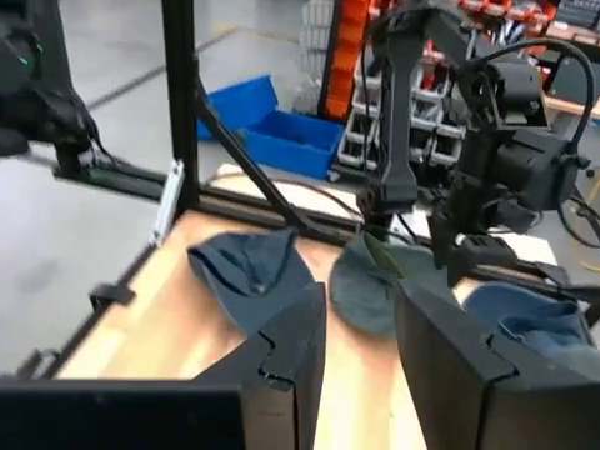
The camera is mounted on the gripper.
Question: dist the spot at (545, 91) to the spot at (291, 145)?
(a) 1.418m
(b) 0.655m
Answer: (a) 1.418m

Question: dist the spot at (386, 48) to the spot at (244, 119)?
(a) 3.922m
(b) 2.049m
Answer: (b) 2.049m

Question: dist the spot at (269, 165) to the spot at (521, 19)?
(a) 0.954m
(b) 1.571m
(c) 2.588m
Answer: (b) 1.571m

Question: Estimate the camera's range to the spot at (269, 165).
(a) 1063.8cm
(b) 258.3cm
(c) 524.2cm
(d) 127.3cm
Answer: (b) 258.3cm

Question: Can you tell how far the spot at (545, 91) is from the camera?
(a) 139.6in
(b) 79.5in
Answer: (b) 79.5in

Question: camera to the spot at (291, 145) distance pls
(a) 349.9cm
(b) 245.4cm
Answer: (b) 245.4cm

